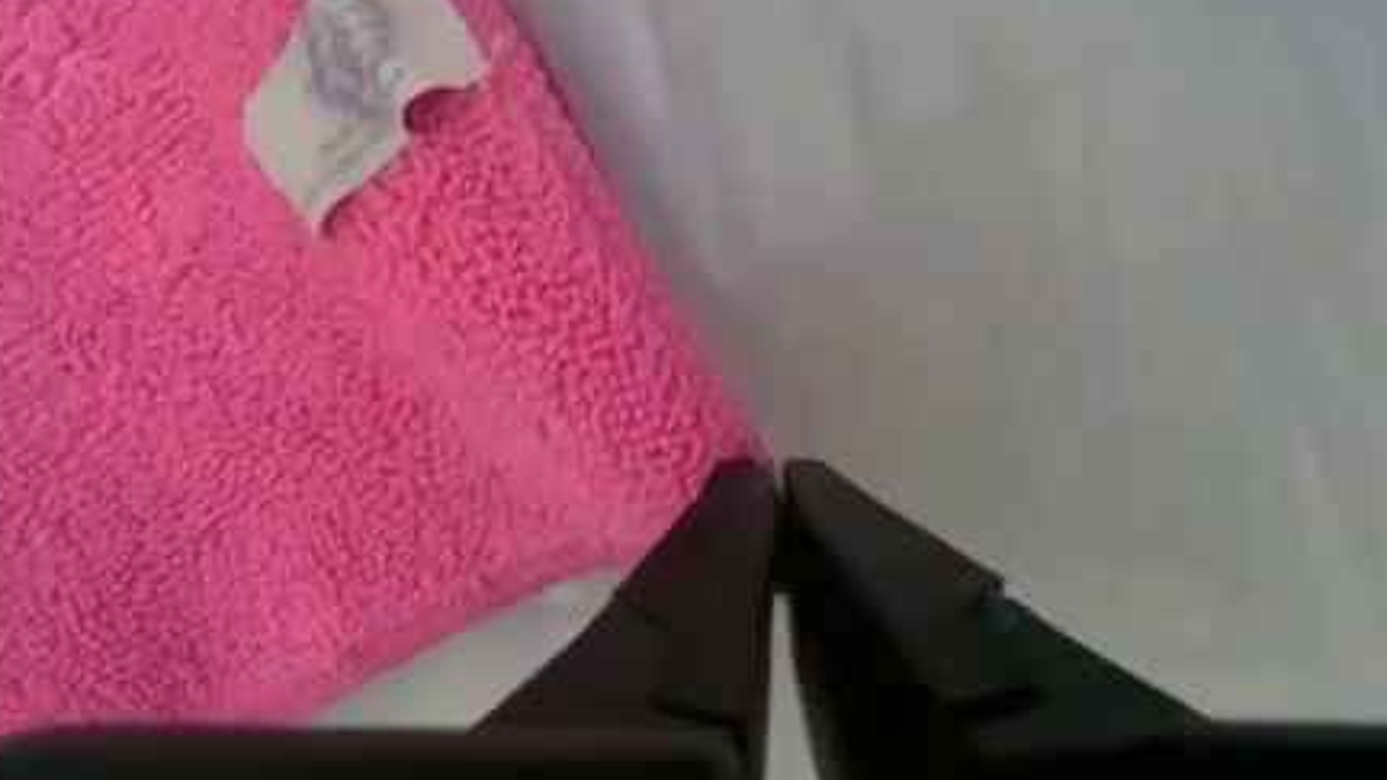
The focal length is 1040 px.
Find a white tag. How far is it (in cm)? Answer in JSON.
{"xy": [383, 46], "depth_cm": 13.6}
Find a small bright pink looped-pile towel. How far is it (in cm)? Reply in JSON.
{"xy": [133, 447], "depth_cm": 14.6}
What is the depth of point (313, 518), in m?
0.143
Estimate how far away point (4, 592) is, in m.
0.149
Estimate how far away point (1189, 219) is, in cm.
13.4
